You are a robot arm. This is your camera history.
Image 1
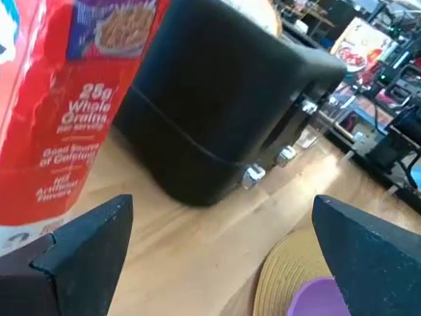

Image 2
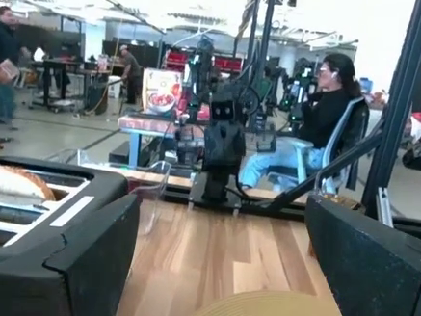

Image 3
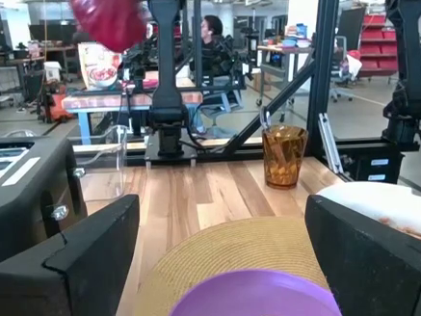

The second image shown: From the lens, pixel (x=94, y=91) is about 512.6 centimeters away.
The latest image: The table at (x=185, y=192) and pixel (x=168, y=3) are 40.5 centimeters apart.
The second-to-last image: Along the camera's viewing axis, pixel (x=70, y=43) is 494.6 centimeters out.
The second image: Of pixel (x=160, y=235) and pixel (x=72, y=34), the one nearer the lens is pixel (x=160, y=235).
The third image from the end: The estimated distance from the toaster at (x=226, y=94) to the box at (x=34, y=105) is 16.6 centimeters.
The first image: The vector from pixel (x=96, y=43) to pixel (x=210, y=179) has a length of 19.3 centimeters.
